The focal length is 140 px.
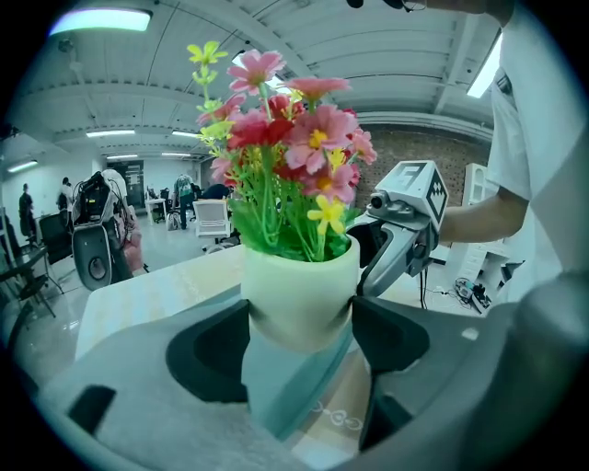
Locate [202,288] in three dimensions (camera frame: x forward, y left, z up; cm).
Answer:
(27.9, 23.4, -13.1)

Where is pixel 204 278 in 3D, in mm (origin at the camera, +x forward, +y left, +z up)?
(316, 251, -118)

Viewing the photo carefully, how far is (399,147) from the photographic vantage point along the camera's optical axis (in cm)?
197.2

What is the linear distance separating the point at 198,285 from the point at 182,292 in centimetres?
4.2

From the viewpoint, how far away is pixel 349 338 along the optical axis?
17.5 cm

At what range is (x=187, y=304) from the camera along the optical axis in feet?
0.742

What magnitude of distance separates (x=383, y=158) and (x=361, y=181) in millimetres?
619

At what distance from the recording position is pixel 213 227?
5.624 feet

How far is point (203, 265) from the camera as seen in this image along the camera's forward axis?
36.8 cm

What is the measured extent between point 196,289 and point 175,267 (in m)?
0.144

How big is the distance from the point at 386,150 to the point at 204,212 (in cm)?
319.0

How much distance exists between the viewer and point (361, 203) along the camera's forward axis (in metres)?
2.664

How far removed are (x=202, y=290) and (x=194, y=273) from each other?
83mm

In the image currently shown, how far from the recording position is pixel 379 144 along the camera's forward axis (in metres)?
2.153

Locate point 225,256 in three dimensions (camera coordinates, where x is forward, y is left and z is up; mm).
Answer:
(436, 254, -77)

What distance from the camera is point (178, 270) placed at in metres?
0.318

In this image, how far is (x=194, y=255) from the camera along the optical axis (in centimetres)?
186.5
